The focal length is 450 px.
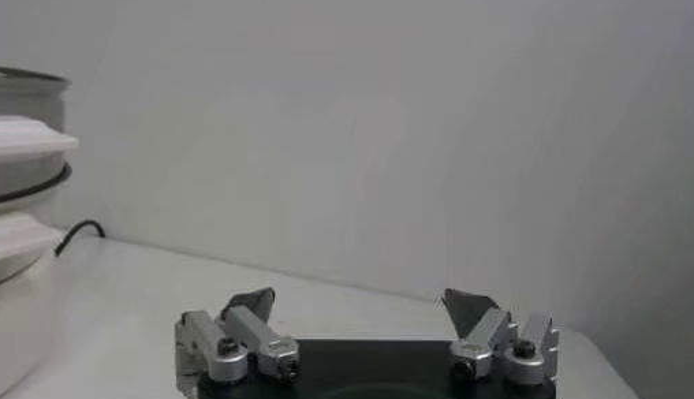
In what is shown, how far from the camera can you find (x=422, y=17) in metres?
0.495

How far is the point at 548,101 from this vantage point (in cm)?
49.1

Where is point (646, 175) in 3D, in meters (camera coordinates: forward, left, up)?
(0.492, -0.329, 0.026)

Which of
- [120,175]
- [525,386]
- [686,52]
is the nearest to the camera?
[525,386]

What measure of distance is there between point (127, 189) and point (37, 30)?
24.4cm

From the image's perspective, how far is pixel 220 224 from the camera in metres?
0.588

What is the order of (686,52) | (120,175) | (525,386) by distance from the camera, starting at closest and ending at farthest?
1. (525,386)
2. (686,52)
3. (120,175)

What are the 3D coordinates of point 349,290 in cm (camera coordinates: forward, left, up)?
(56.4, -0.2, -11.4)

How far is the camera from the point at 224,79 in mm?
558

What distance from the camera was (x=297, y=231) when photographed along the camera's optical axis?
571mm

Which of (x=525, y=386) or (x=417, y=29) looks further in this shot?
(x=417, y=29)

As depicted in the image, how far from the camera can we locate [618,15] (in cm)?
46.3

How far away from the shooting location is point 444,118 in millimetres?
513

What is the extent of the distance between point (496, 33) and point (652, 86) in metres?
0.172

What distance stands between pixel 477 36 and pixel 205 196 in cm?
38.4

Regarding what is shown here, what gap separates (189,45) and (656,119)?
0.548 m

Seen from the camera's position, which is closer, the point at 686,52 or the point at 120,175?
the point at 686,52

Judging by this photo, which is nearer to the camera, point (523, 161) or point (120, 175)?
point (523, 161)

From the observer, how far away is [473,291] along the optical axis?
550mm

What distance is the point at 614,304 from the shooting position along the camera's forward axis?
0.529 m

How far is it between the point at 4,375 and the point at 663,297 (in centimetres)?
63.6

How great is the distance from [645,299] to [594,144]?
194 mm

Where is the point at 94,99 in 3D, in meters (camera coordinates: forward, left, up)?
(0.590, 0.339, 0.135)
